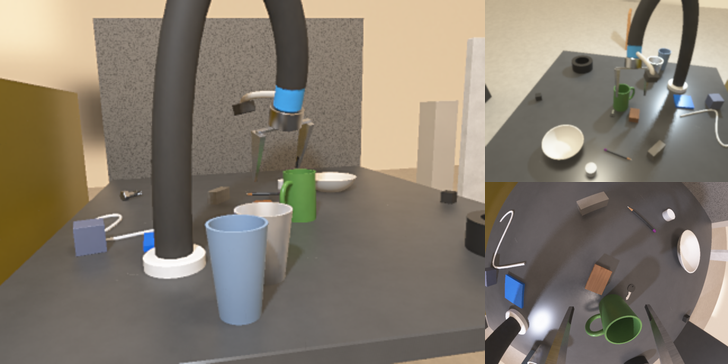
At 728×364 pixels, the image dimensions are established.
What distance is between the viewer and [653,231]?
0.221 m

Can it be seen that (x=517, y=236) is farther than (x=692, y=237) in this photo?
No

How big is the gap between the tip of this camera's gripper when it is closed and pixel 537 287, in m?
0.186

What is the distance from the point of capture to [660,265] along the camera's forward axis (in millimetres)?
240

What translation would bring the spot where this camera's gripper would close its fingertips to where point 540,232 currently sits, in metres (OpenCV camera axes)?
(-0.163, -0.148, 0.045)

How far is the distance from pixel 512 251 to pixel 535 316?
192mm

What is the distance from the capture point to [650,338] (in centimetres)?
28.0

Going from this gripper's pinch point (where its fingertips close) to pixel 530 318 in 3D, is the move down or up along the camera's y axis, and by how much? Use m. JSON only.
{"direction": "down", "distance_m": 0.082}

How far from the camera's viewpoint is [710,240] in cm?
28.7

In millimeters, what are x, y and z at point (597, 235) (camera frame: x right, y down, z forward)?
(-20, -83, 203)

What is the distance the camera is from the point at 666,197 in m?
0.216

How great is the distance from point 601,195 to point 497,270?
367mm

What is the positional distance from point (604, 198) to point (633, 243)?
4.89 inches

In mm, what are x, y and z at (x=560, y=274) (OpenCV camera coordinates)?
(-104, 3, 202)

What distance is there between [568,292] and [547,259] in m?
0.092

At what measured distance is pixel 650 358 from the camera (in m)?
0.313

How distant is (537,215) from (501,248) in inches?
6.22

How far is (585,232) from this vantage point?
0.650ft

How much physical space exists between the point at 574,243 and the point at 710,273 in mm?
2839

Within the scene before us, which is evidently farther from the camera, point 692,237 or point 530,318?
point 692,237

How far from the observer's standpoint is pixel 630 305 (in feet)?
0.790

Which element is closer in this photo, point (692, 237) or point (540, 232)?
point (540, 232)

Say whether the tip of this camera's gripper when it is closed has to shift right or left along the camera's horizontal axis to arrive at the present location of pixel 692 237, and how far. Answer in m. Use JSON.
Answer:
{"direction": "right", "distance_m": 0.286}

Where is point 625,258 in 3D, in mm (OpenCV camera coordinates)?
(43, -33, 221)

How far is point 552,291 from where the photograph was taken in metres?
0.203
